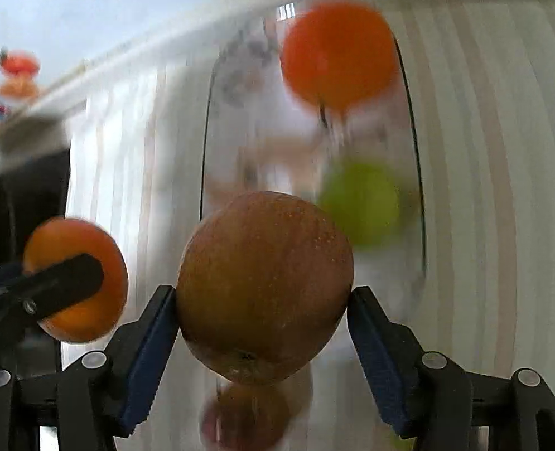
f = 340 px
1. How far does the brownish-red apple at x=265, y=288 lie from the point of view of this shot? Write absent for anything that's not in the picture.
about 9.7 cm
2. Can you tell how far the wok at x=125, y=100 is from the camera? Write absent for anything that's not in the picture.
absent
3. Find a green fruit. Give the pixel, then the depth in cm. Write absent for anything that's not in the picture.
x=363, y=204, 18.2 cm
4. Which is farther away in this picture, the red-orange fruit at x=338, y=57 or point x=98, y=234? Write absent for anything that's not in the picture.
the red-orange fruit at x=338, y=57
